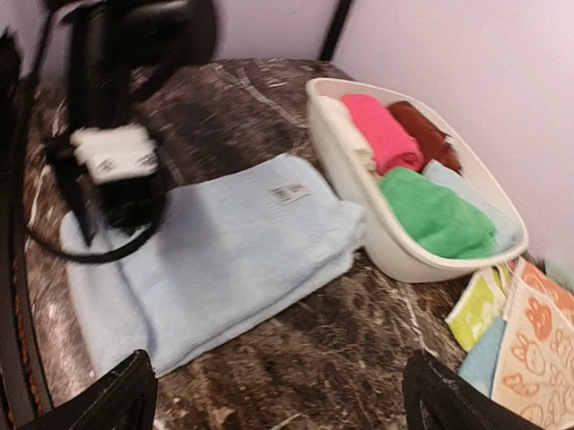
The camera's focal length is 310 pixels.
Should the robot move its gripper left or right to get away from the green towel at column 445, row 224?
Left.

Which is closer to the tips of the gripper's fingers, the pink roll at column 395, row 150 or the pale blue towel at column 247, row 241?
The pale blue towel.

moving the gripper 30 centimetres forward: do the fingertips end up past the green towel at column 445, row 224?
Yes.

